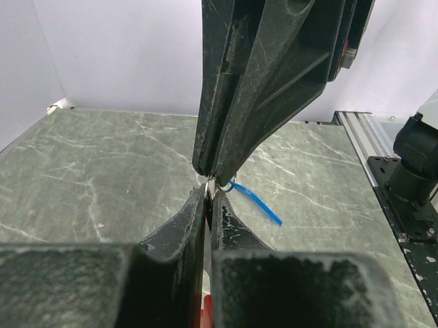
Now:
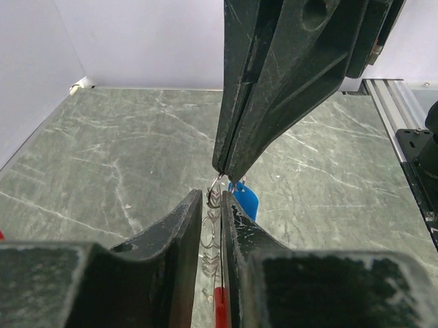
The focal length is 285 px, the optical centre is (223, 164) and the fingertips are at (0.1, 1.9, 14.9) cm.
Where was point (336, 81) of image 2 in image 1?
[318, 86]
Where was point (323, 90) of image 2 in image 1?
[306, 94]
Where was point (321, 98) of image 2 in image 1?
[305, 102]
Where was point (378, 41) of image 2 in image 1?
[350, 43]
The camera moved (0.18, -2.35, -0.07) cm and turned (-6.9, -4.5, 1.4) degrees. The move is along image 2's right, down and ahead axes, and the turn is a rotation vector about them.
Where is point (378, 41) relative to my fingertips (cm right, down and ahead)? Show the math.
In image 1: (350, 43)
Lens distortion: small
Without the rotation = (350, 43) rotated by (6.9, 4.5, -1.4) degrees = (383, -10)
Disparity in y = -10 - 41 = -51 px
Pixels from centre = -10 - 164 = -174 px
Depth = (focal length * move down - pixels from centre * move ahead) / disparity = (285 * (-2.35) - (-174) * (-0.07)) / (-51) = (-669.75 - 12.18) / (-51) = -681.93 / (-51) = 13.4 cm
Right of the camera = (x - centre x) * depth / focal length = (378 - 223) * 13.4 / 285 = 7.3 cm
Down from the camera = (y - centre y) * depth / focal length = (41 - 164) * 13.4 / 285 = -5.8 cm
From the fingertips = (right, down, depth) - fingertips = (7.3, -5.8, 13.4) - (0.1, 1.9, 14.9) = (7.2, -7.7, -1.5) cm
Is that point where the fingertips would close? no
